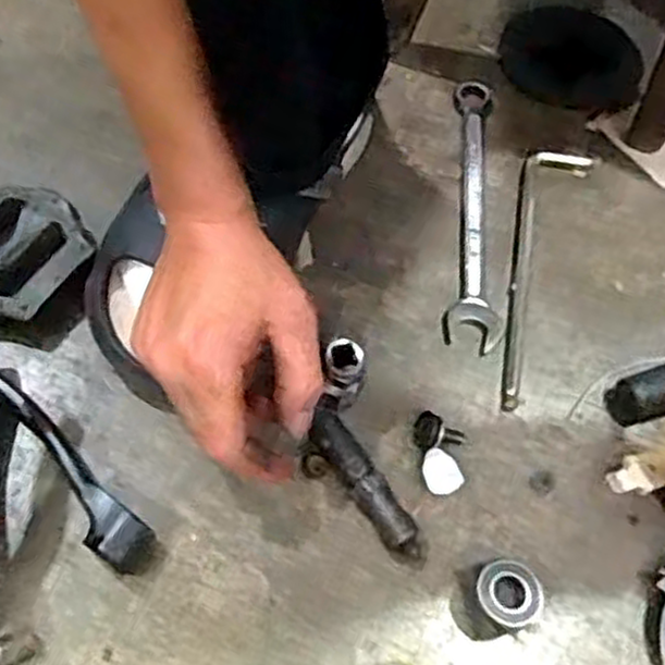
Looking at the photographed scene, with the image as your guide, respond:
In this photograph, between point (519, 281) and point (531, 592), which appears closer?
point (531, 592)

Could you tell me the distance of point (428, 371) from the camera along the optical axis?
0.516 metres

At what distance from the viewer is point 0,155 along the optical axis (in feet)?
1.818

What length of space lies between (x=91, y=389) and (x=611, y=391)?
31.2 cm

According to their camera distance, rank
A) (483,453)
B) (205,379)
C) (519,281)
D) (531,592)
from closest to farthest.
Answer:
1. (205,379)
2. (531,592)
3. (483,453)
4. (519,281)

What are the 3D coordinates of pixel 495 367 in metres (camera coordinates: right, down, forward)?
(0.096, 0.018, 0.520)

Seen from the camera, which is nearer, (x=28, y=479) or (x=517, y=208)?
(x=28, y=479)

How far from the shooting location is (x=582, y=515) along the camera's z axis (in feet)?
1.614

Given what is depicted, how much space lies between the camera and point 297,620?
44.8 centimetres

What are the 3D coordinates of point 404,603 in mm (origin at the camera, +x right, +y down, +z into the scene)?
(34, 141, 457)

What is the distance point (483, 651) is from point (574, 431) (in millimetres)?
137

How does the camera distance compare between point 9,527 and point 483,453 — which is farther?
point 483,453

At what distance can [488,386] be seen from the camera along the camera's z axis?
1.691 feet

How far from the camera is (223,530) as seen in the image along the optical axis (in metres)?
0.460

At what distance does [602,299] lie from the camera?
55.1cm

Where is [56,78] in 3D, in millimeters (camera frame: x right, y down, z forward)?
(-215, -198, 589)

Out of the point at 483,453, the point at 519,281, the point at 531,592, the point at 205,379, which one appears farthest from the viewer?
the point at 519,281

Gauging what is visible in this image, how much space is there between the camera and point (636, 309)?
552mm

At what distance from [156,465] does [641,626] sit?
0.271 m

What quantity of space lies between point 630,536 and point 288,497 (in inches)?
7.43

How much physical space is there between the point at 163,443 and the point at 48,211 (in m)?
0.169

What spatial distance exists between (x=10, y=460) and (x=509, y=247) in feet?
1.130

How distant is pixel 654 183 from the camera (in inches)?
23.35
